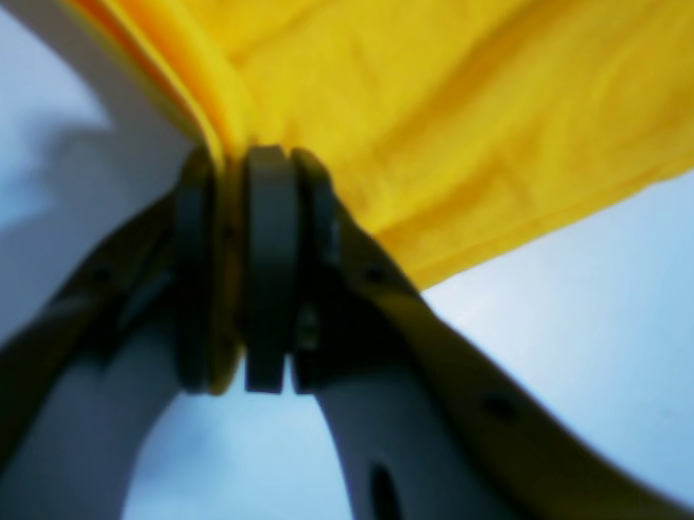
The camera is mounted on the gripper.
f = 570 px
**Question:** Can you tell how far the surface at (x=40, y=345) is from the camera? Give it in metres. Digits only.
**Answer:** 0.067

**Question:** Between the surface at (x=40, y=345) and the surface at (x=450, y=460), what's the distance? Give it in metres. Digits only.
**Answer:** 0.050

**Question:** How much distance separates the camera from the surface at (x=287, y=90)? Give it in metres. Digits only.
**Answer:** 0.118

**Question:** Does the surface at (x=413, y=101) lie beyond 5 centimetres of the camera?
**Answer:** Yes.

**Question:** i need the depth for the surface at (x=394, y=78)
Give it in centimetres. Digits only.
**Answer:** 12.5

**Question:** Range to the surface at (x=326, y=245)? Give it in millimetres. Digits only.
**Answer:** 93

